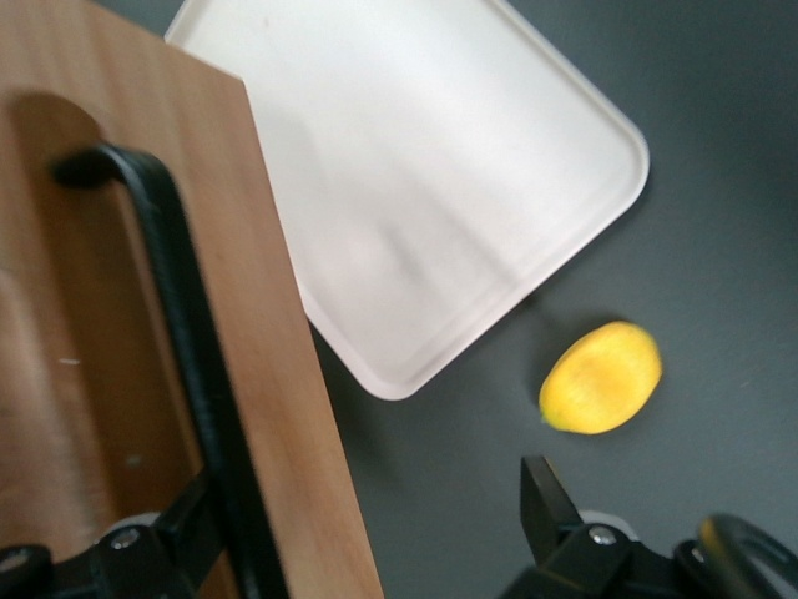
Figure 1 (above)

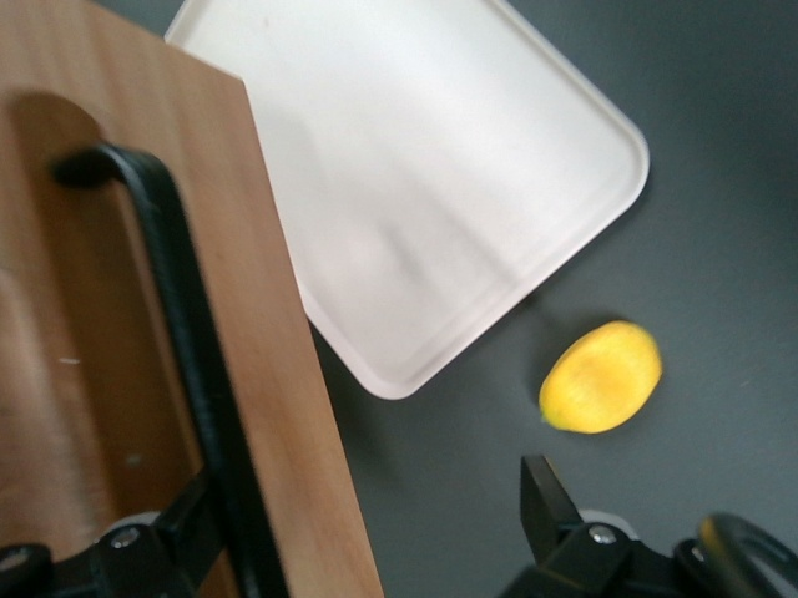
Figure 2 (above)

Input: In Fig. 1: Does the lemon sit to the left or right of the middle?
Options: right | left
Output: right
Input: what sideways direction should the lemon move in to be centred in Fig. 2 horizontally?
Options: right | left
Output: left
